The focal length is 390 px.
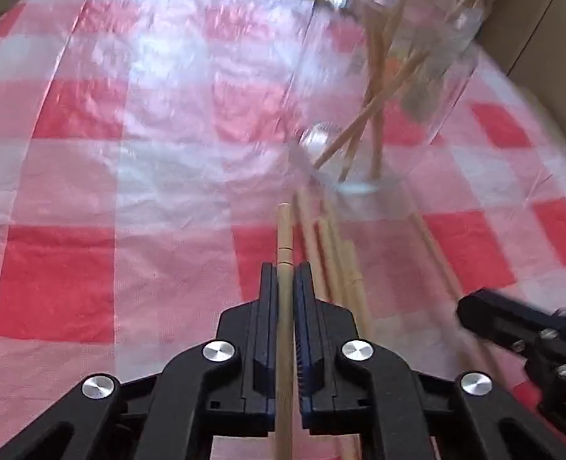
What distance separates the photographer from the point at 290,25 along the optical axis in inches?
12.18

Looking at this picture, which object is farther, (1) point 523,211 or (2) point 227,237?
(1) point 523,211

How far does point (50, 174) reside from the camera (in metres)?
0.175

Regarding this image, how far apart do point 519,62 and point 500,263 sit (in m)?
0.890

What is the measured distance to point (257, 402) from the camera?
0.074 metres

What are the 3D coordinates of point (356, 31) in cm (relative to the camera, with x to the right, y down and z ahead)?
(3.1, -8.1, 14.3)

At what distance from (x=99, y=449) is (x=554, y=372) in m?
0.136

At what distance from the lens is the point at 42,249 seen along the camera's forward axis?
15.4cm

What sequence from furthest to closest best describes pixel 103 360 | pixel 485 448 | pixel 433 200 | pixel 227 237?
1. pixel 433 200
2. pixel 227 237
3. pixel 103 360
4. pixel 485 448

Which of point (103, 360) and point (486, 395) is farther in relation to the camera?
point (103, 360)

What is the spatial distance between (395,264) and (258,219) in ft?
0.247

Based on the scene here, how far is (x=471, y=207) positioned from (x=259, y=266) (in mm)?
151

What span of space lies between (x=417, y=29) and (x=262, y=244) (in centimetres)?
12.0

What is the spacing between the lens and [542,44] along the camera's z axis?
723 millimetres

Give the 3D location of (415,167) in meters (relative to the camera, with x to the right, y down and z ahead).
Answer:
(0.088, -0.040, 0.244)

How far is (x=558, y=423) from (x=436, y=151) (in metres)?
0.207

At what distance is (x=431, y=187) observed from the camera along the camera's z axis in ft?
0.781

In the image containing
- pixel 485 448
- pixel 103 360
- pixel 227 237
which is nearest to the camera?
pixel 485 448

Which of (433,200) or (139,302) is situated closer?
(139,302)

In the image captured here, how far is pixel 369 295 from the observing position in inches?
7.32

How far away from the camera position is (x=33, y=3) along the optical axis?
0.247 m

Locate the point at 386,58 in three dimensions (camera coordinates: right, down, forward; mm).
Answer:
(43, -68, 143)

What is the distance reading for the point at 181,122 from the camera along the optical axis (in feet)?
0.714
